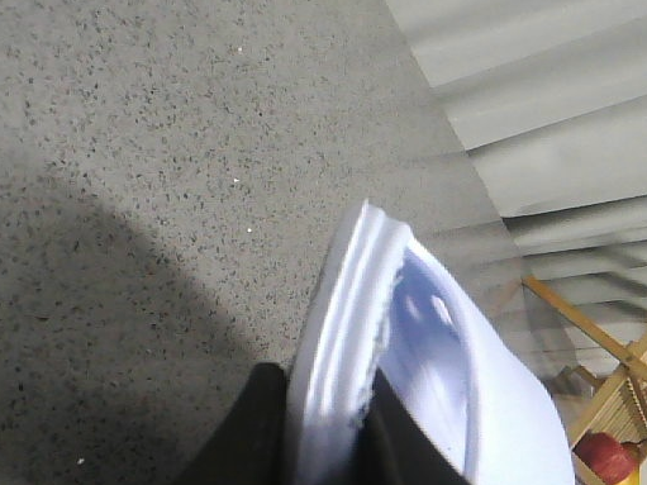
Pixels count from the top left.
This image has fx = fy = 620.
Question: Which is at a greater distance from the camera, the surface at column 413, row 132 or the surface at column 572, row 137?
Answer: surface at column 572, row 137

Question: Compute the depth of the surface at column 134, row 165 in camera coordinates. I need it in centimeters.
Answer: 26.5

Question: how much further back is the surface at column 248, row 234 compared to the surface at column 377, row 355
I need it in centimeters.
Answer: 23.1

